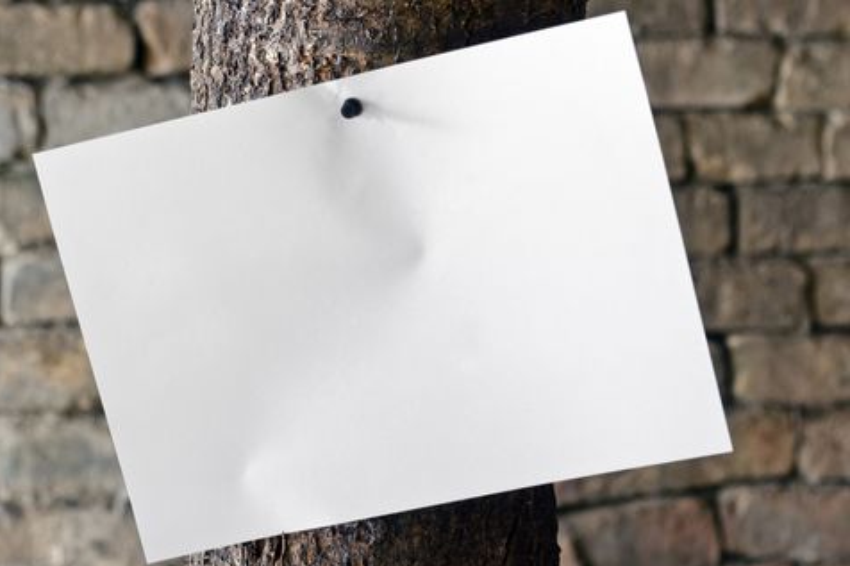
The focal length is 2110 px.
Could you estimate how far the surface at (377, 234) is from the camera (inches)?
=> about 40.9 inches
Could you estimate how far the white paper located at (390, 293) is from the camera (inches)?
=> about 41.0 inches
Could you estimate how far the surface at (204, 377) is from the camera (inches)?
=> about 41.3 inches
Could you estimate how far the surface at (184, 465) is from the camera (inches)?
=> about 41.5 inches
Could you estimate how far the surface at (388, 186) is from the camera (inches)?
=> about 40.8 inches
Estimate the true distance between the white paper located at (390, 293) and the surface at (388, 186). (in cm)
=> about 5.3 centimetres
